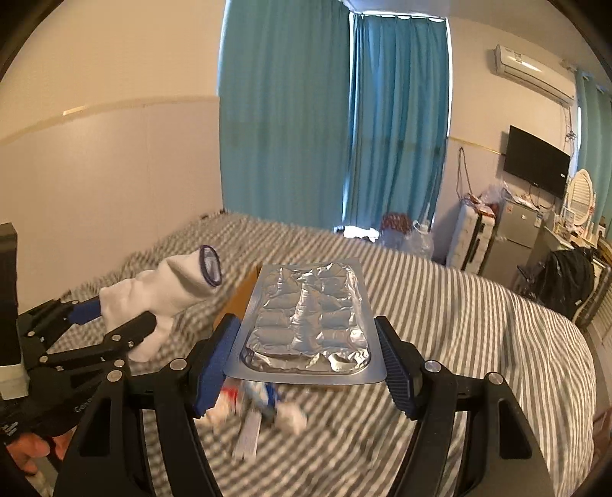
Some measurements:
Input: The point at 323,104 nearer to the lens than the point at 209,109? Return a boolean.
Output: False
Input: Camera-to-point at 402,221 range? Reply in plain English.
Output: Looking through the camera, the point at 402,221 is about 2.10 metres away.
Input: Relative to the camera, is the point at 327,182 farther off than the point at 303,302? Return a boolean.
Output: True
Input: What is the depth value of the point at 455,80? Reply in plain English.
Output: As far as I can tell, the point at 455,80 is 1.30 metres from the camera.
Input: What's the distance from my viewpoint to the point at 438,198? Reply in plain English.
Output: Measured from the camera, the point at 438,198 is 1.86 metres away.
